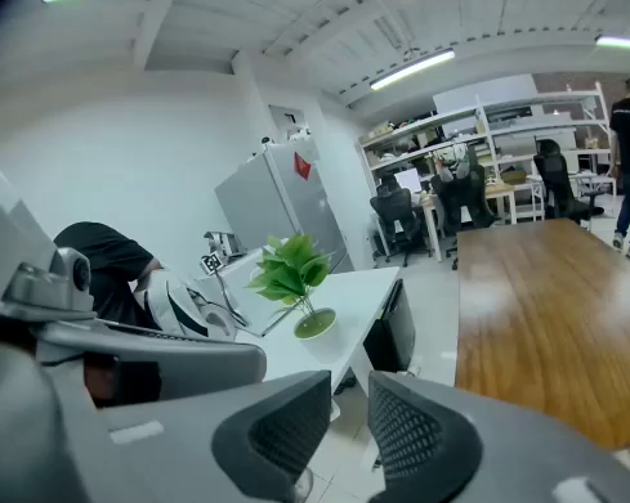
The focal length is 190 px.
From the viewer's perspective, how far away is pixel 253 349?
112 mm

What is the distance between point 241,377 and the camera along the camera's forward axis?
0.100m

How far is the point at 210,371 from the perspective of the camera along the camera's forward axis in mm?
89

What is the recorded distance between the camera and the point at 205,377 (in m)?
0.086

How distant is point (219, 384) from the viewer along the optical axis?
9.0 centimetres

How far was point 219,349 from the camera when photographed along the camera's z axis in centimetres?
9.8

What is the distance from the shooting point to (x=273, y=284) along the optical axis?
37.1cm

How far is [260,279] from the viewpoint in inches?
14.37
